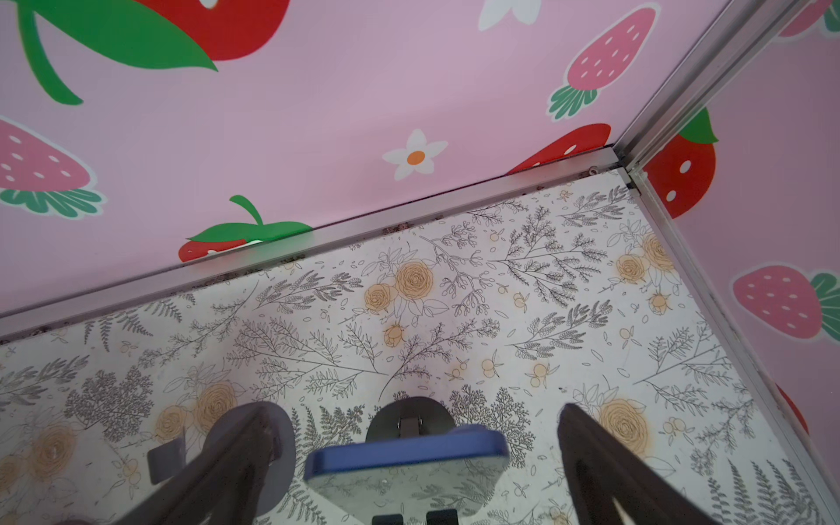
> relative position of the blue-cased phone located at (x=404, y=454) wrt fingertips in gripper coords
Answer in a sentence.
The end effector reaches the blue-cased phone located at (x=404, y=454) with its fingertips after moving 0.003 meters left, 0.009 meters down and 0.004 meters back.
